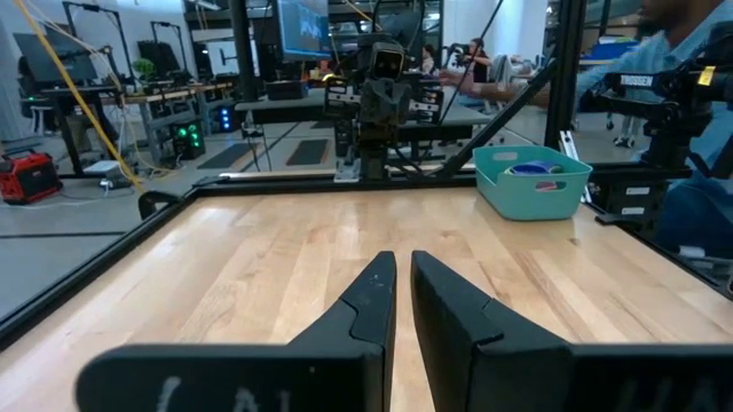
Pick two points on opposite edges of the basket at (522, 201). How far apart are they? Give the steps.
Real size: about 17.9 cm
Opposite edges: (477, 183), (585, 183)
Size in the image = 585 - 477 = 108 px
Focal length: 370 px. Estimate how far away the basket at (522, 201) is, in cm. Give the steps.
Distance from the camera = focal length * real size / size in the image = 370 * 17.9 / 108 = 61.3 cm
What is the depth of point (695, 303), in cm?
37.1
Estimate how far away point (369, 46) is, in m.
0.596
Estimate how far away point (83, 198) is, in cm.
348.7
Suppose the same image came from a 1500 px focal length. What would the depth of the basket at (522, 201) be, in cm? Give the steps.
Distance from the camera = focal length * real size / size in the image = 1500 * 17.9 / 108 = 248.6 cm
